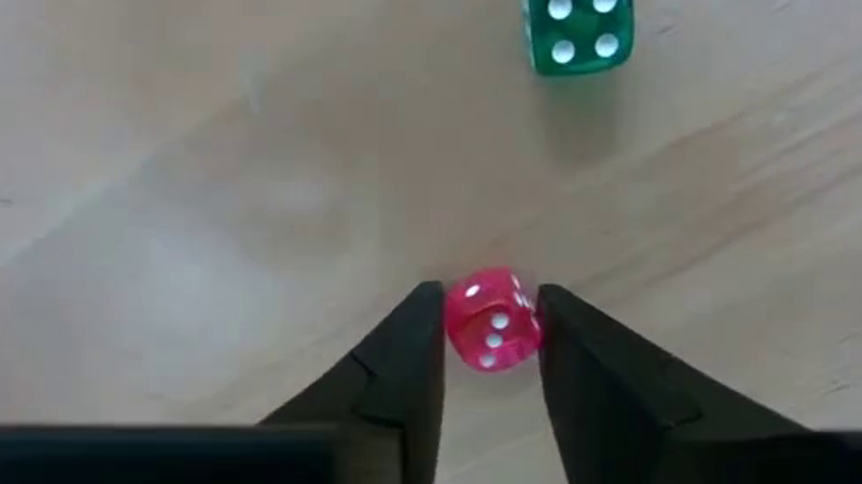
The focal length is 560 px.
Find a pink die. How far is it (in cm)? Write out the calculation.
Pixel: (493, 328)
Edges: (470, 276), (514, 364)
Size in the image = √((514 - 470)² + (364 - 276)²) = 98 px
True size ≈ 1.8 cm
Depth = focal length · true size / size in the image = 560 · 1.8 / 98 = 10.3 cm
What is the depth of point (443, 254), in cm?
10.6
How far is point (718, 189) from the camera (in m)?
0.097
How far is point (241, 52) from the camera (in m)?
0.093
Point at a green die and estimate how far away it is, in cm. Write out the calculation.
Pixel: (578, 2)
Edges: (526, 29), (633, 15)
Size in the image = √((633 - 526)² + (29 - 15)²) = 108 px
True size ≈ 1.4 cm
Depth = focal length · true size / size in the image = 560 · 1.4 / 108 = 7.3 cm
